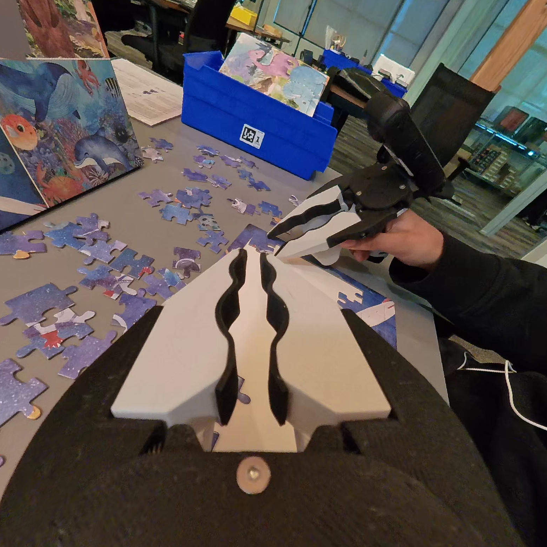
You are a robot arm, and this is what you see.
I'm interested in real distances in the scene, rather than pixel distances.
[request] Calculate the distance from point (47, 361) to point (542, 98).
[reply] ~268 in
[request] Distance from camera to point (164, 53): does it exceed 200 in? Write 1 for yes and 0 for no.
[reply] 0
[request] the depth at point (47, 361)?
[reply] ~7 in
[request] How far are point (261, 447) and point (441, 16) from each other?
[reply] ~284 in
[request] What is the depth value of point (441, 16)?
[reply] ~202 in
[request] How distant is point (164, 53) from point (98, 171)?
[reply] ~83 in
